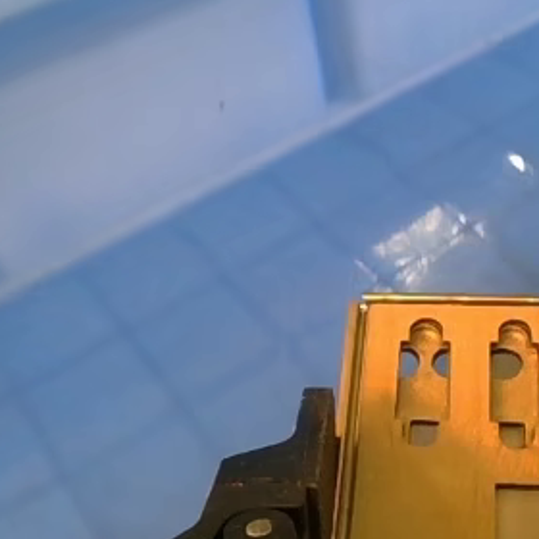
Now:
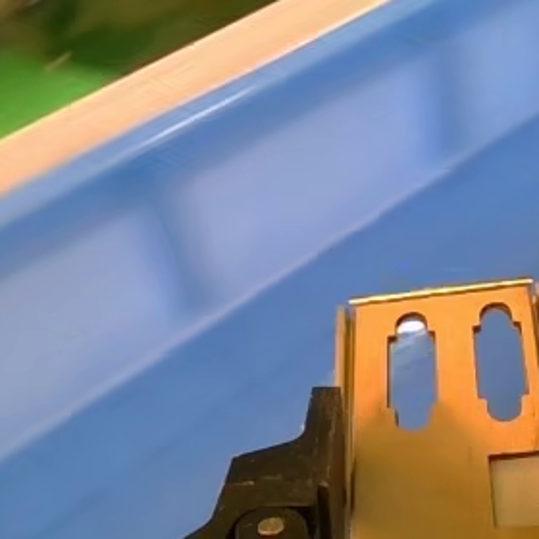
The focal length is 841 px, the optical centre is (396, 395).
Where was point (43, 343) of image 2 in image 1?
[177, 110]
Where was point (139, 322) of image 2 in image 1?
[276, 105]
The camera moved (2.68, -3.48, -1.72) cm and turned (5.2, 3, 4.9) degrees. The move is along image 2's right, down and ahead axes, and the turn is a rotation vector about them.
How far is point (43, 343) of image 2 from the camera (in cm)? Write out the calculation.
Match in image 1: (177, 110)
Lens distortion: small
With the camera's turn undone = (177, 110) rotated by (-5.2, -3, -4.9) degrees = (115, 210)
Shift in y = 210 - 343 = -133 px
Pixels from centre = 210 - 395 = -185 px
Depth = (focal length × move down - pixels from centre × move ahead) / shift = (841 × (-3.48) - (-185) × (-1.72)) / (-133) = (-2926.68 - 318.2) / (-133) = -3244.88 / (-133) = 24.4 cm
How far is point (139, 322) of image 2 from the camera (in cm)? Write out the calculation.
Match in image 1: (276, 105)
Lens distortion: small
With the camera's turn undone = (276, 105) rotated by (-5.2, -3, -4.9) degrees = (214, 199)
Shift in y = 199 - 322 = -123 px
Pixels from centre = 199 - 395 = -196 px
Depth = (focal length × move down - pixels from centre × move ahead) / shift = (841 × (-3.48) - (-196) × (-1.72)) / (-123) = (-2926.68 - 337.12) / (-123) = -3263.8 / (-123) = 26.5 cm
